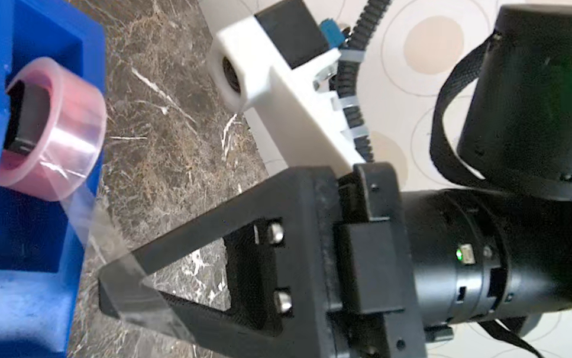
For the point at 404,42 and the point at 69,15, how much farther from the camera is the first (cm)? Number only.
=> 35.0
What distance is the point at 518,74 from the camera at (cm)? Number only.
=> 16.8
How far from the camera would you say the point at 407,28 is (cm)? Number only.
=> 48.9
